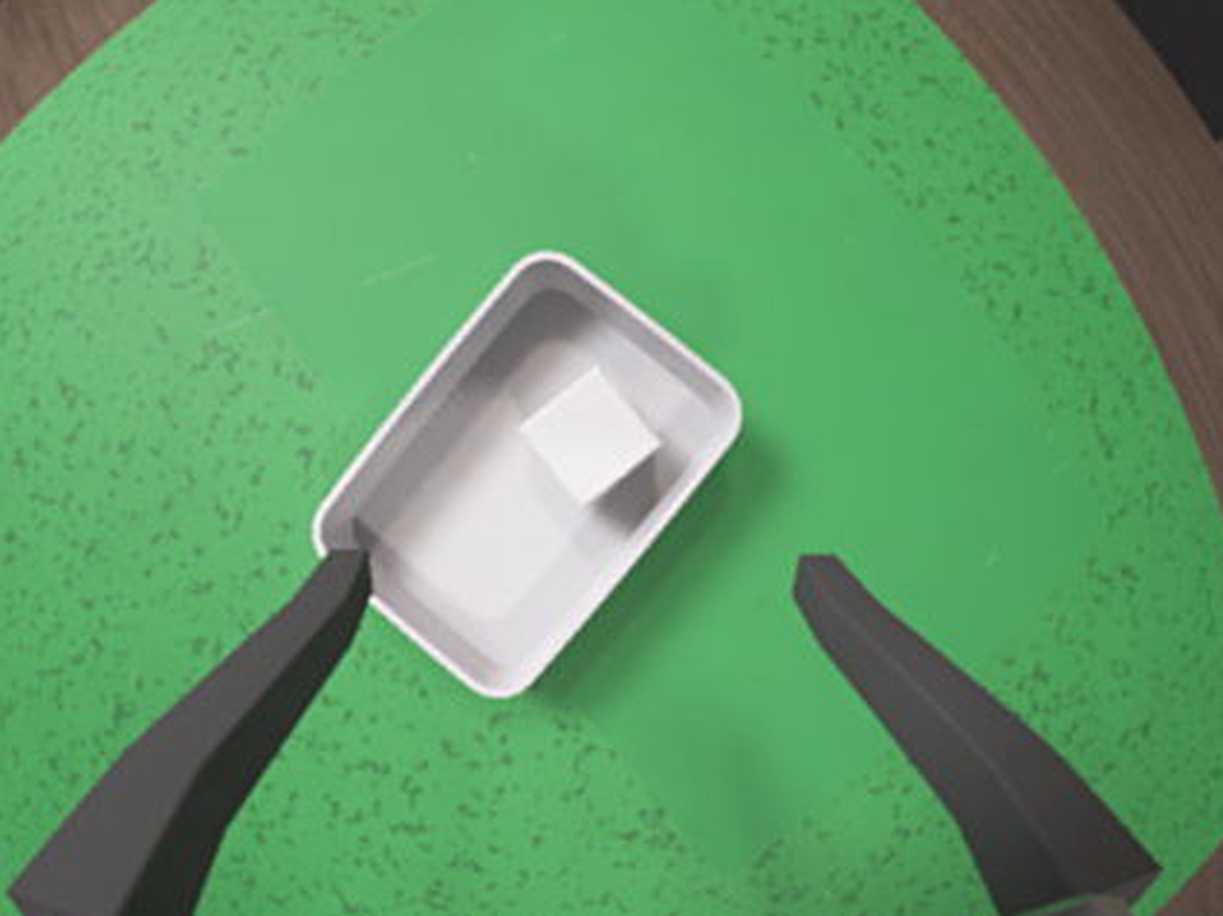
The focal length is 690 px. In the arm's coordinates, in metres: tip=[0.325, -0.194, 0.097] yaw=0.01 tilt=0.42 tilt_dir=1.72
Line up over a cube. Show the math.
Cube: at (591, 437)
Where the gripper would land: (584, 541)
Gap right in the picture ≈ 0.001 m
Gap up in the picture ≈ 0.034 m
Picture right, in the arm's axes = (cos(yaw), sin(yaw)) = (cos(0.01), sin(0.01)) = (1.000, 0.010)
Picture up, in the arm's axes = (-sin(yaw), cos(yaw)) = (-0.010, 1.000)
Move = gap right · picture right + gap up · picture up = 0.001 · (1.000, 0.010) + 0.034 · (-0.010, 1.000) = (0.001, 0.034) m
New position = tip + move = (0.325, -0.194) + (0.001, 0.034) = (0.326, -0.160) m
Length of the move = √(0.001² + 0.034²) = 0.034 m
Lined up already (within 0.02 m)? 0.034 ≥ 0.02, so no
